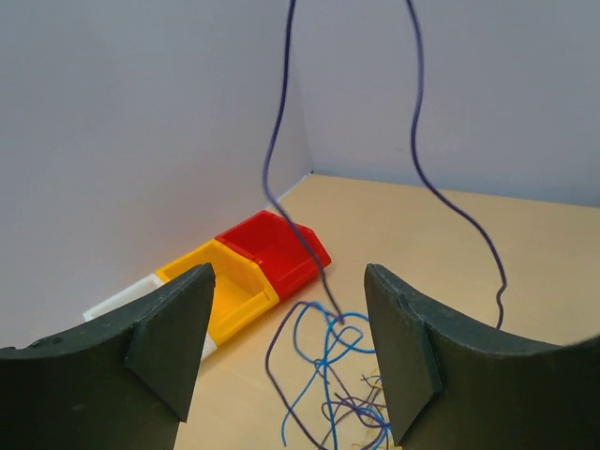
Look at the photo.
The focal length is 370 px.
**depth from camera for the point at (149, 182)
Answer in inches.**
25.0

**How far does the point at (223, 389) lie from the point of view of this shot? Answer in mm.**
496

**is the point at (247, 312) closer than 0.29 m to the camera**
nope

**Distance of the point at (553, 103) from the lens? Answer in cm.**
65.8

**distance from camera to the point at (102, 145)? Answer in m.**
0.558

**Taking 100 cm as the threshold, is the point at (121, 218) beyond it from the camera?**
nope

